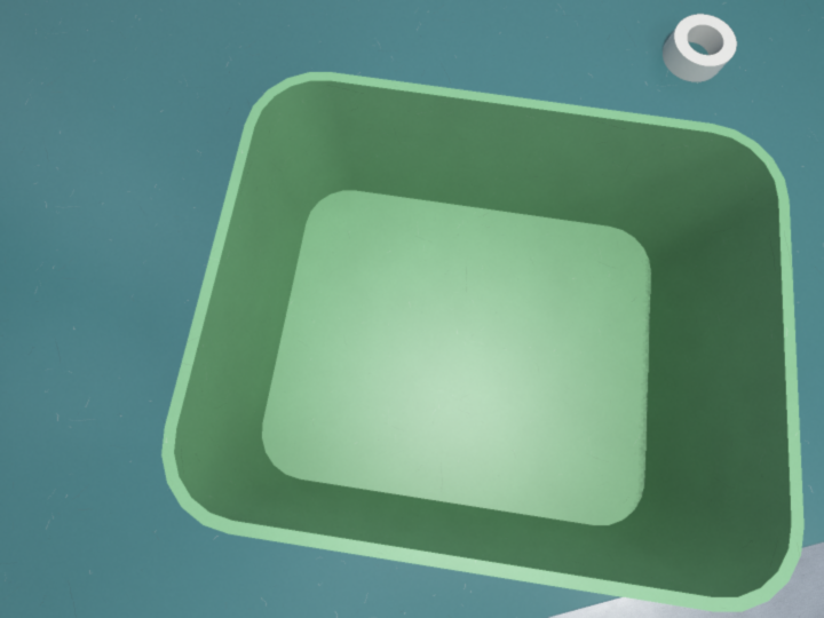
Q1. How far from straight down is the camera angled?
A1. 13°.

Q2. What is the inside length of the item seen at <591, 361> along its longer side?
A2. 278 mm.

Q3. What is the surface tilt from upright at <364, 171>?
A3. 0°.

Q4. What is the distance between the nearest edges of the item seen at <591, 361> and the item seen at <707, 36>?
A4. 159 mm.

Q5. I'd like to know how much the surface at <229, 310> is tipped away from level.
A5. 90°.

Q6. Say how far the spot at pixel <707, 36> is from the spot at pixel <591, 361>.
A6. 318 mm.

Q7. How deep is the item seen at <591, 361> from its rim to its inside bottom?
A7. 126 mm.

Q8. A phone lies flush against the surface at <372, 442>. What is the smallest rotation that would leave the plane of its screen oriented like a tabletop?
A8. 0°.

